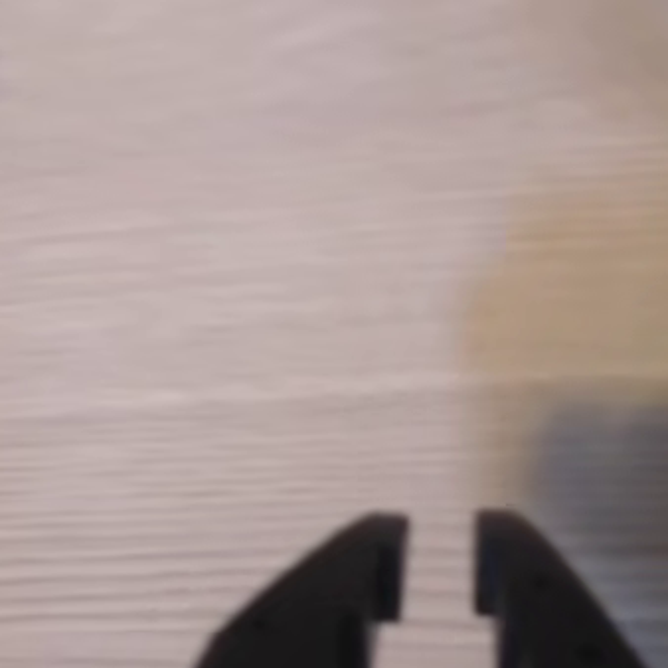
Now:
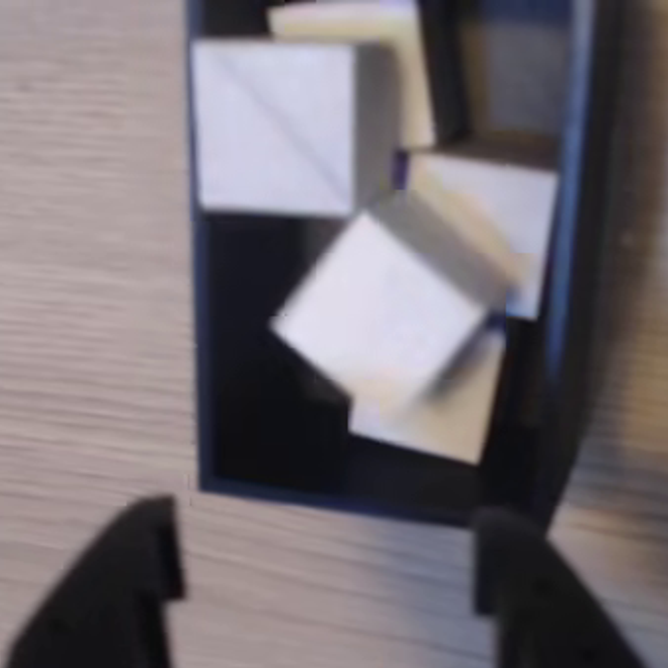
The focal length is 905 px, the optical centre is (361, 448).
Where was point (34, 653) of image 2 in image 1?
on the gripper
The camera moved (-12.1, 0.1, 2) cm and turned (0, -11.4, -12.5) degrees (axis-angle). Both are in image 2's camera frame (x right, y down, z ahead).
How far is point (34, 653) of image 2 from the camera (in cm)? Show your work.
Same point in image 1: it moves with the camera, so can't triangulate
Estimated depth ≈ 9.0 cm
